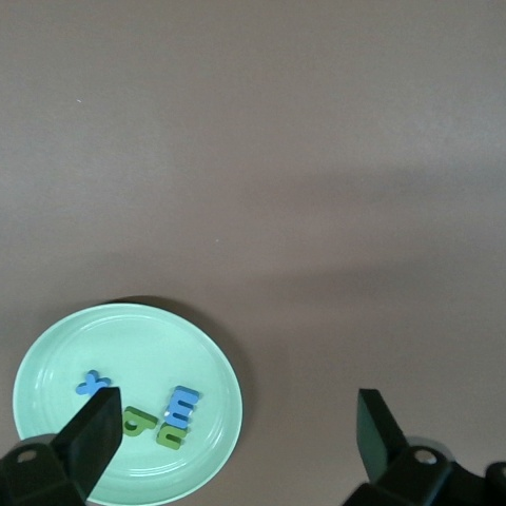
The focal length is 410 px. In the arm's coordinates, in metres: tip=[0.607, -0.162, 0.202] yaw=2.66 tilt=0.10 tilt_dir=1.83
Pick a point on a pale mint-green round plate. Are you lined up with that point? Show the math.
Pale mint-green round plate: at (140, 347)
Going straight down, the gripper lands at: (237, 289)
Gap right in the picture ≈ -0.089 m
Gap up in the picture ≈ -0.049 m
Picture right, in the arm's axes = (cos(yaw), sin(yaw)) = (cos(2.66), sin(2.66)) = (-0.886, 0.463)
Picture up, in the arm's axes = (-sin(yaw), cos(yaw)) = (-0.463, -0.886)
Move = gap right × picture right + gap up × picture up = -0.089 × (-0.886, 0.463) + (-0.049) × (-0.463, -0.886) = (0.102, 0.002) m
Goal = tip + move = (0.607, -0.162) + (0.102, 0.002) = (0.709, -0.160) m
Distance to move = √(0.102² + 0.002²) = 0.102 m
Lined up (within 0.02 m)? 0.102 ≥ 0.02, so no
